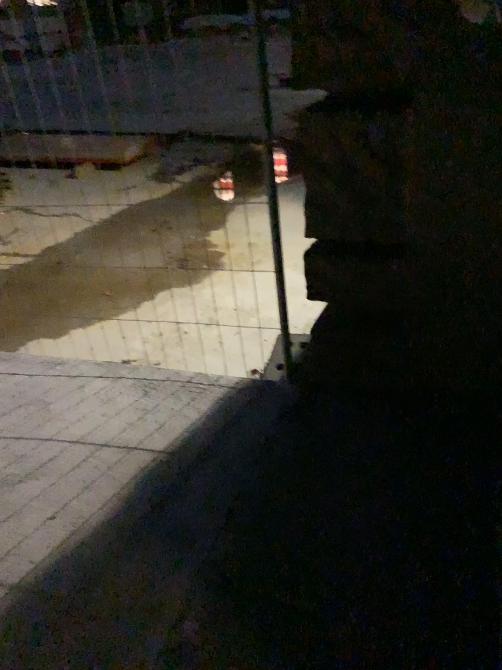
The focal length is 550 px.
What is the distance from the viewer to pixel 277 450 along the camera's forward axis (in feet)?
6.77

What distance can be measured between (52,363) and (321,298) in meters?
1.47

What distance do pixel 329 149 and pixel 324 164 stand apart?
0.06 m

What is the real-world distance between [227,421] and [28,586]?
0.90 metres

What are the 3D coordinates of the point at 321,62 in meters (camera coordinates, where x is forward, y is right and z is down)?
(1.76, 0.23, -0.84)

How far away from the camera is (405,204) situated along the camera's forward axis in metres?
1.84

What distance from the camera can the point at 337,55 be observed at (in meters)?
1.72

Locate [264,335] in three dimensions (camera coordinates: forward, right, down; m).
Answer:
(3.48, 0.09, 0.05)

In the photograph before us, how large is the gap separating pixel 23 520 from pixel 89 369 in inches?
36.7

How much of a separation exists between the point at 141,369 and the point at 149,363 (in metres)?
0.41

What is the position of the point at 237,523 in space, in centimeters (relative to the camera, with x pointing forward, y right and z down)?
(178, -4, 63)

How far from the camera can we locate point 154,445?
217 cm

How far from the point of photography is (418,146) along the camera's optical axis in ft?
5.67

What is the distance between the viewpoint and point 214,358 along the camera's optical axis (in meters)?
3.22

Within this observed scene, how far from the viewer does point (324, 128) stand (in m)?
1.86

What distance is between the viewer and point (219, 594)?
5.14 ft

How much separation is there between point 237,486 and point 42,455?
0.84 metres

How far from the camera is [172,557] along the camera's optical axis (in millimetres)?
1704
